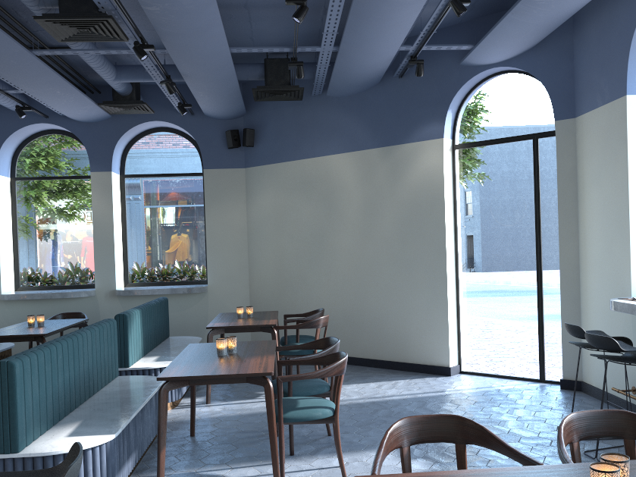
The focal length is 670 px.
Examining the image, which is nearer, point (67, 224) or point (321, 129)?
point (321, 129)

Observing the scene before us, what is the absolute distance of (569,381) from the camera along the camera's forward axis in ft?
21.6

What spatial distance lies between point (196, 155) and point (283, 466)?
6.84m

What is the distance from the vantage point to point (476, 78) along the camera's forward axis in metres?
7.35

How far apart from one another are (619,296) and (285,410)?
325 cm

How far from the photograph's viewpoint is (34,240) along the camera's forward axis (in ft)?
33.1

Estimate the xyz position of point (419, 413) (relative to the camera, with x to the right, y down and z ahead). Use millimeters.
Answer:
(899, 1551, 5893)

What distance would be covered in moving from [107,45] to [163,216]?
9.85ft

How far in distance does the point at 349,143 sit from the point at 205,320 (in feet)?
11.0

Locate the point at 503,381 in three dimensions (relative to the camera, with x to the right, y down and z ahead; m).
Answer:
(1.99, 1.53, 7.14)

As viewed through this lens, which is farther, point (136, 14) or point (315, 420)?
point (136, 14)

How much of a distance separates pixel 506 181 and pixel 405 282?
65.2 inches

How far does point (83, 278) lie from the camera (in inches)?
398

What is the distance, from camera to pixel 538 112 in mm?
7023

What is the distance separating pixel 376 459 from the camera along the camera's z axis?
96.1 inches

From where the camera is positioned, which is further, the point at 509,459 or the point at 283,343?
the point at 283,343

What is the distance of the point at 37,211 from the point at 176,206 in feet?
6.68

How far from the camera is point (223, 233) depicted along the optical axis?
383 inches

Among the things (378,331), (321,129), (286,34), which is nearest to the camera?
(286,34)

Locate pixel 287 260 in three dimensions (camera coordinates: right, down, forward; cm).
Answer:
(-41, 30, 922)

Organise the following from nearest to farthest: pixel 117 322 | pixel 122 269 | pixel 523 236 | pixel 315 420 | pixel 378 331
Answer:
pixel 315 420 < pixel 117 322 < pixel 523 236 < pixel 378 331 < pixel 122 269

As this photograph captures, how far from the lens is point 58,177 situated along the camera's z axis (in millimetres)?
10104

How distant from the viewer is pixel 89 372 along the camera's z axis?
4944 millimetres
